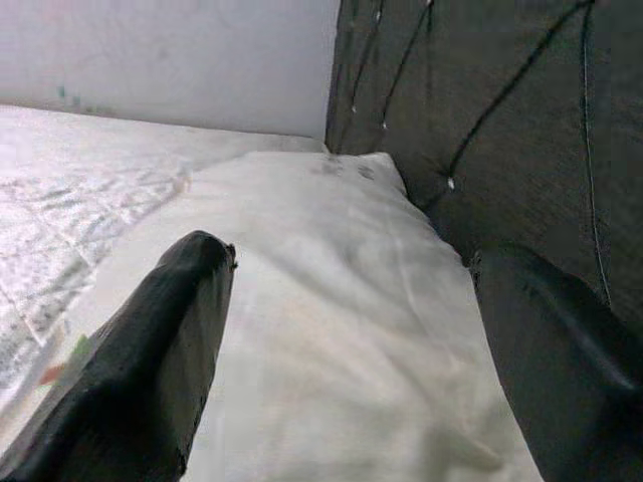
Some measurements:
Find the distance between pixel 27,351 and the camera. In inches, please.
about 15.2 in
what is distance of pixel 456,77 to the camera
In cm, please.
about 44.1 cm
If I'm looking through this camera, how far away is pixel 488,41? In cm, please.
about 38.2 cm
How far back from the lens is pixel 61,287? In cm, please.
about 47.8 cm
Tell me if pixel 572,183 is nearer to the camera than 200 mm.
no
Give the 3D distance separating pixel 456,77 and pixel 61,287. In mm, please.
about 500 mm
